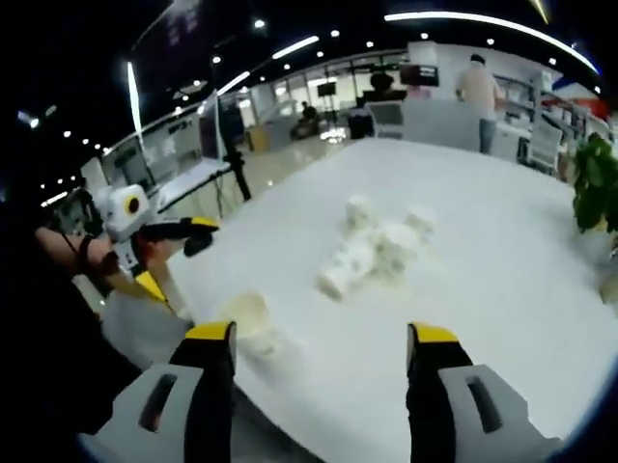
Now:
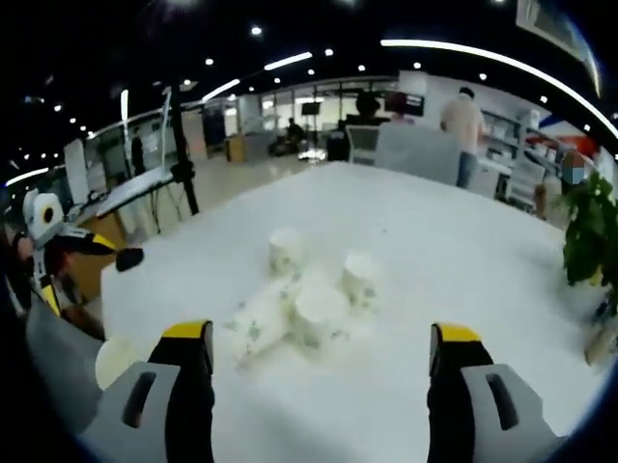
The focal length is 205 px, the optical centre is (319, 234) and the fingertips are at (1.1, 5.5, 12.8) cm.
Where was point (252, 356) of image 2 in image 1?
[352, 288]
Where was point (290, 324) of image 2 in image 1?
[378, 258]
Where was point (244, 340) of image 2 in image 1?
[350, 273]
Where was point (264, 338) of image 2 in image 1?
[361, 270]
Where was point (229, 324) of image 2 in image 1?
[337, 262]
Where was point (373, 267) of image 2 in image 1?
[429, 214]
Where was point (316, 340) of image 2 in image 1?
[402, 262]
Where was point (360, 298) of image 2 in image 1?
[423, 235]
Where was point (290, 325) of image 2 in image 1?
[378, 259]
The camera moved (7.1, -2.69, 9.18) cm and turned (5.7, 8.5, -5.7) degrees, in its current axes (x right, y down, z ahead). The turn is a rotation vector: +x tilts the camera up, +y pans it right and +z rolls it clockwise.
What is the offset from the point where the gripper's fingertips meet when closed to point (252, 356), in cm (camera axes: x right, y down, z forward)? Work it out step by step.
In image 1: (352, 288)
Lens distortion: too large to triangulate
Estimated depth ≈ 19.3 cm
Right of the camera ≈ -7.6 cm
Down from the camera ≈ 13.8 cm
From the fingertips = (right, down, depth) − fingertips = (-7.6, 13.8, 19.3) − (1.1, 5.5, 12.8) = (-8.7, 8.3, 6.5) cm
If I closed now, would that point be between the fingertips? no
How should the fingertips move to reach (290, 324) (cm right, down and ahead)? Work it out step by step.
In image 1: (378, 258)
Lens distortion: too large to triangulate
Estimated depth ≈ 20.9 cm
Right of the camera ≈ -3.2 cm
Down from the camera ≈ 9.9 cm
From the fingertips = (right, down, depth) − fingertips = (-3.2, 9.9, 20.9) − (1.1, 5.5, 12.8) = (-4.3, 4.4, 8.1) cm
If I closed now, would that point be between the fingertips? no
